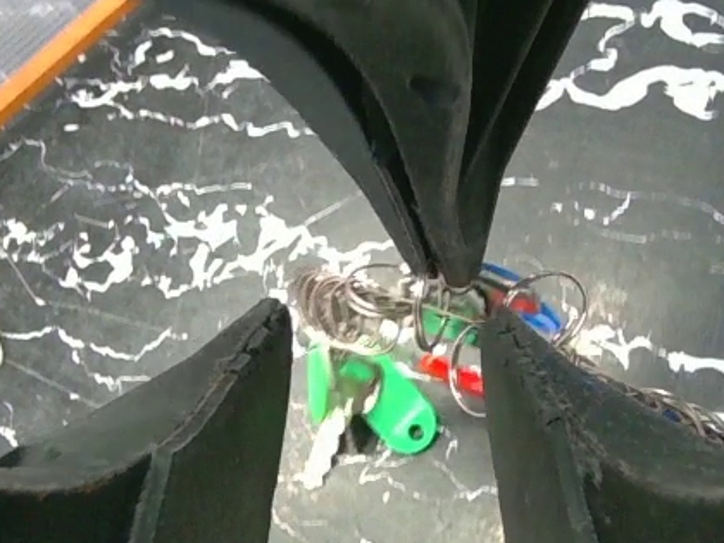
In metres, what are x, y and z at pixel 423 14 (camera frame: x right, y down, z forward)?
(0.007, -0.031, 0.087)

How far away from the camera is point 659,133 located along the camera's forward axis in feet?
0.996

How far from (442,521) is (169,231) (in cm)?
19.7

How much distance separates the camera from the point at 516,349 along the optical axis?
0.109 meters

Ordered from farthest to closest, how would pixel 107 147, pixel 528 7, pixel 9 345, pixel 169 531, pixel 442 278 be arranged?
pixel 107 147
pixel 9 345
pixel 442 278
pixel 528 7
pixel 169 531

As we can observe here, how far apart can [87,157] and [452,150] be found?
0.343m

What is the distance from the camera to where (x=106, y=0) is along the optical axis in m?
0.449

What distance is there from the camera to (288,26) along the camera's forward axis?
107 millimetres

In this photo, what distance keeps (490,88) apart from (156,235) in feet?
0.876

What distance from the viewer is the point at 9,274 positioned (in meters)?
0.402

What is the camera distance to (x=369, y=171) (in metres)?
0.146

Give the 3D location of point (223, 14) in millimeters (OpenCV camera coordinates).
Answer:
(-19, -35, 101)

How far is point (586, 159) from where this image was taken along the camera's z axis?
1.019 ft

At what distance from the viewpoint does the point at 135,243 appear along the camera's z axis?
380 millimetres

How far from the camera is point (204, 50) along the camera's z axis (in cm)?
43.3

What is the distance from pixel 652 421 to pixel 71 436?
6.4cm

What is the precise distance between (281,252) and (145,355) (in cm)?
7.7

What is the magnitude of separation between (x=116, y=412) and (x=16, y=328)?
0.326m

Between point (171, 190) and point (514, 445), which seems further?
point (171, 190)

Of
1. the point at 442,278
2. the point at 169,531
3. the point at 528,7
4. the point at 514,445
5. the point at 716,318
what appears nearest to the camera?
the point at 169,531

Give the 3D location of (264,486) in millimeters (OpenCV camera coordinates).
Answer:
(-14, 31, 111)

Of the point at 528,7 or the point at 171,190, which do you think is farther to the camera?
the point at 171,190
